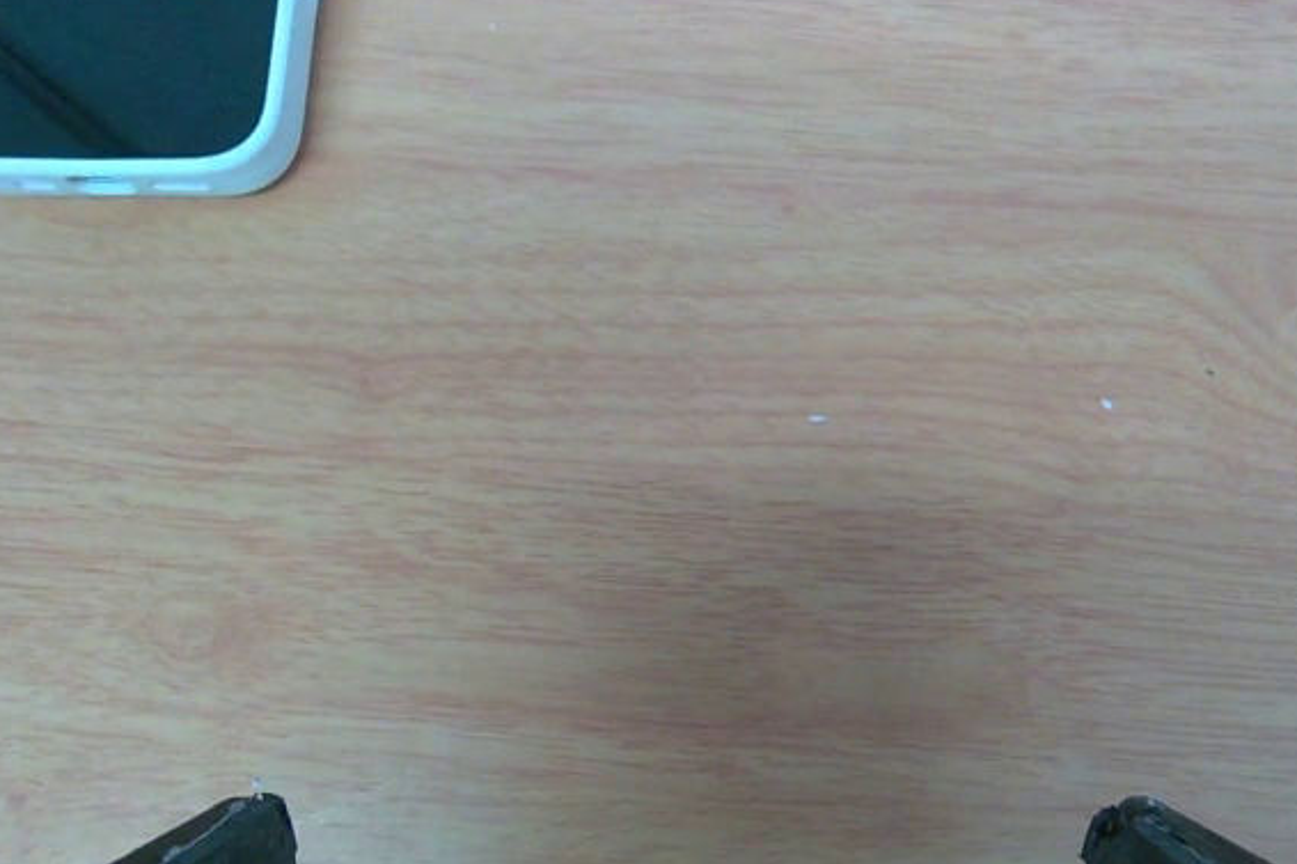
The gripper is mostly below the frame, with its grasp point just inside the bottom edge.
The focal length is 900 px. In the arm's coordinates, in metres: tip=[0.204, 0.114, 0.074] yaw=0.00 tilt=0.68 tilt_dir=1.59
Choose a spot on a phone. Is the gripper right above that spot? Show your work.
Phone: pixel (97, 90)
Where the gripper would land: (696, 806)
Offset right in the image ~ -0.121 m
Offset up in the image ~ 0.139 m
Image right, in the arm's axes = (cos(yaw), sin(yaw)) = (cos(0.00), sin(0.00)) = (1.000, 0.000)
Image up, in the arm's axes = (-sin(yaw), cos(yaw)) = (0.000, 1.000)
Move = offset right * image right + offset up * image up = -0.121 * (1.000, 0.000) + 0.139 * (0.000, 1.000) = (-0.121, 0.139) m
Goal = tip + move = (0.204, 0.114) + (-0.121, 0.139) = (0.083, 0.253) m
Distance to move = sqrt((-0.121)**2 + 0.139**2) = 0.184 m
Lined up (within 0.02 m)? 0.184 >= 0.02, so no
